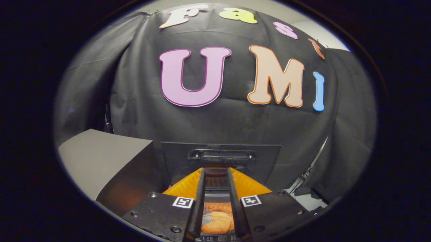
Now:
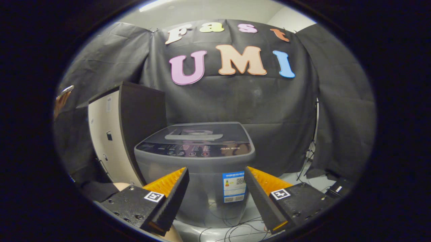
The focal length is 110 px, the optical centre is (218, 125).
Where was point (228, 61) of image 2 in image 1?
[264, 79]
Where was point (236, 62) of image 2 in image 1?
[274, 82]
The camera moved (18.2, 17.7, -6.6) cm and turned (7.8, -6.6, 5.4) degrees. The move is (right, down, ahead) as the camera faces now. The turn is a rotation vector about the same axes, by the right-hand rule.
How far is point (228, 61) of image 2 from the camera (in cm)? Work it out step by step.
Match in image 1: (264, 79)
Lens distortion: too large to triangulate
Depth by eye: about 46.6 cm
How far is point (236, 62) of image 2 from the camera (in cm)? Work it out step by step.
Match in image 1: (274, 82)
Lens distortion: too large to triangulate
Depth by eye: about 46.3 cm
